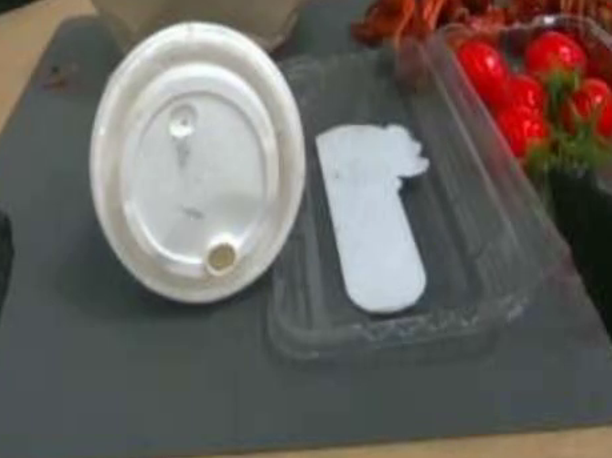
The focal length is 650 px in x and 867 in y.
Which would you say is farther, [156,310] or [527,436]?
[156,310]

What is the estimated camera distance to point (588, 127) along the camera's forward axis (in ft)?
1.12

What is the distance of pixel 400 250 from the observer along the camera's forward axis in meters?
0.30

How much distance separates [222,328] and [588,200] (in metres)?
0.18

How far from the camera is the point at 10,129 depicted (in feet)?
1.35

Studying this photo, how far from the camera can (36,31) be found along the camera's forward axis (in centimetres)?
54.5

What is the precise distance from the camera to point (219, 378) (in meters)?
0.26

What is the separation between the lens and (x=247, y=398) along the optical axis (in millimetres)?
249

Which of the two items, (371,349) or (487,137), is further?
(487,137)

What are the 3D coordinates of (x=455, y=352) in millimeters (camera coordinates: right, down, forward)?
(56, 35, 264)

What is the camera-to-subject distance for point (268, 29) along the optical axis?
0.45 metres

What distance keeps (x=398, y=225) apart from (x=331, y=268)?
3.9cm

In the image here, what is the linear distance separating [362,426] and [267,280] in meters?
0.07

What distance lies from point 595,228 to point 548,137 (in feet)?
0.78

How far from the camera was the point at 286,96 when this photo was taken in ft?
0.88

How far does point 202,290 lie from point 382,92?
179 mm

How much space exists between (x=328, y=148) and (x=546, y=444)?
0.569 ft

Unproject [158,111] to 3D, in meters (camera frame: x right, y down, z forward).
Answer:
(-0.059, -0.035, 0.252)

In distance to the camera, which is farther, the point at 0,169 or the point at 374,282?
the point at 0,169

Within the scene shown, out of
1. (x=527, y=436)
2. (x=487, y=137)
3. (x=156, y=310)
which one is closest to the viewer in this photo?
(x=527, y=436)

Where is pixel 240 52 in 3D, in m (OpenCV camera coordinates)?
(-0.027, -0.053, 0.259)

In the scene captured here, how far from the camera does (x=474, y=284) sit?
0.932 ft

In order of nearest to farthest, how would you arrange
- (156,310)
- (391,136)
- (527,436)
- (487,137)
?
(527,436)
(156,310)
(487,137)
(391,136)
